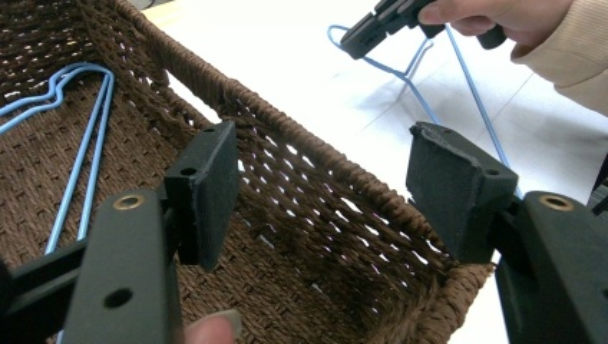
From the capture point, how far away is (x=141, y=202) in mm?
74

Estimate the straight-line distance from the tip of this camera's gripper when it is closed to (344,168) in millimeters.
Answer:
31

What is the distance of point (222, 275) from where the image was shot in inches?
8.39

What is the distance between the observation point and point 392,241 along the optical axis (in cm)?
13.7

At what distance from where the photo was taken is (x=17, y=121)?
26.7cm

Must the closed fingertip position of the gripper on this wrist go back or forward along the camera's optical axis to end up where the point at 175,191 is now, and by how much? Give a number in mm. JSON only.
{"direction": "back", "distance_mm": 31}

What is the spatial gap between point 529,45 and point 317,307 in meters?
0.289

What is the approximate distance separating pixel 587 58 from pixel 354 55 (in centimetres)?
19.0

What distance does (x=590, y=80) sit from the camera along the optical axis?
26.5 centimetres

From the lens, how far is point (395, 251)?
138 millimetres

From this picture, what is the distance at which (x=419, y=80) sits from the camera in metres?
0.384

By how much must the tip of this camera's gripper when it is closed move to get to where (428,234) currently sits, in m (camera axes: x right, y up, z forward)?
(0.043, -0.029, 0.012)

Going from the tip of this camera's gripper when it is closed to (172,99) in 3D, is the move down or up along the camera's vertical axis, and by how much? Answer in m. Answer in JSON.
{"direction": "up", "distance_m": 0.051}

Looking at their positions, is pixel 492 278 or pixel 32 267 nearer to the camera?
pixel 32 267

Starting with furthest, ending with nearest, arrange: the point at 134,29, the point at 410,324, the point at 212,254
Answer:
1. the point at 134,29
2. the point at 410,324
3. the point at 212,254

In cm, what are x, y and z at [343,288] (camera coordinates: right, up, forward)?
(2.4, -7.2, 19.3)

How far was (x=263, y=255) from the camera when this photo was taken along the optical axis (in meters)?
0.225

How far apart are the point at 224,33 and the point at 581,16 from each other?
370 mm

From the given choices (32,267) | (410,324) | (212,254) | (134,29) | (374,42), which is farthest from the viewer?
(374,42)

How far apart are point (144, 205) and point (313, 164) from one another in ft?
0.294

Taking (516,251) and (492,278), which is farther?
(492,278)

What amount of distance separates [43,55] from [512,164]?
46.8 cm

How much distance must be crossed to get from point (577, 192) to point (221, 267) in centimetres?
33.0

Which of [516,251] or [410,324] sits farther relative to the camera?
[410,324]

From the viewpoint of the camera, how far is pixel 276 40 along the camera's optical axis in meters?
0.413

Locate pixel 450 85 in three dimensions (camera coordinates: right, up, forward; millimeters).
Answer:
(182, 108, 385)

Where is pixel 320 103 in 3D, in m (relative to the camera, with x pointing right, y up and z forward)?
(0.018, 0.075, 0.341)
